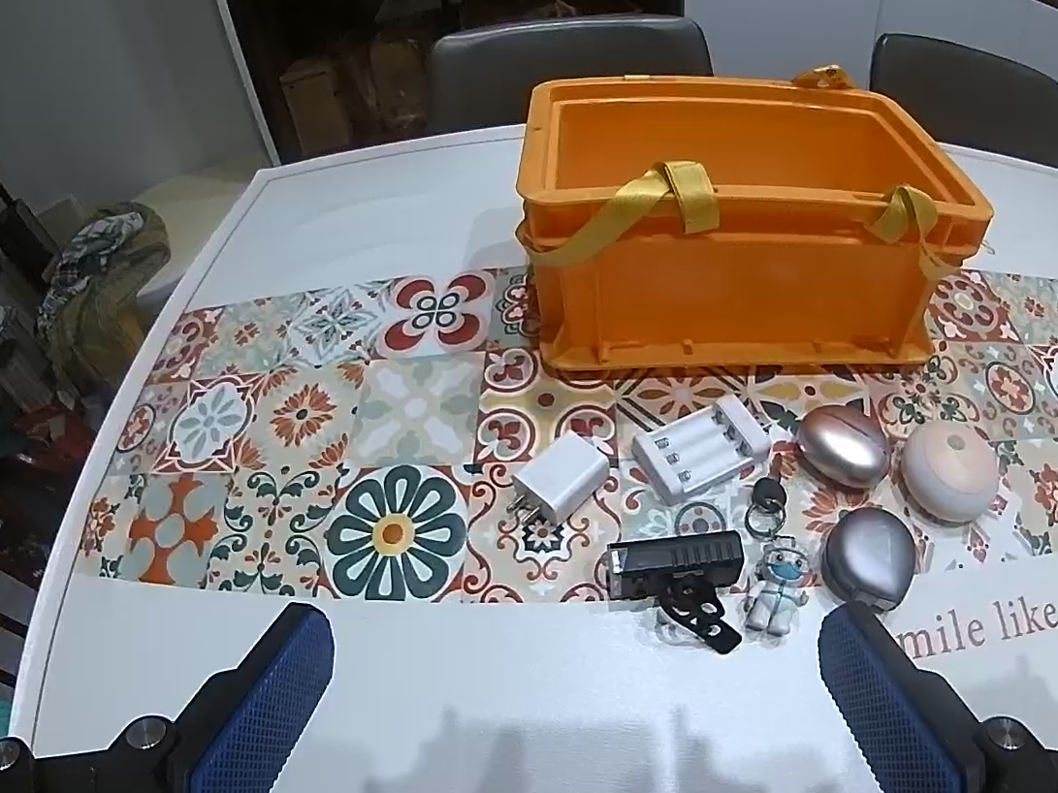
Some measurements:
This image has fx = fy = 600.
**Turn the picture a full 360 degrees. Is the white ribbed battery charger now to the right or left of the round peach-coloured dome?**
Left

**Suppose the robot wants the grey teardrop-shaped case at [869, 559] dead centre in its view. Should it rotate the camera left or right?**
Right

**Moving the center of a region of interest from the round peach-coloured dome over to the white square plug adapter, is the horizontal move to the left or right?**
Left

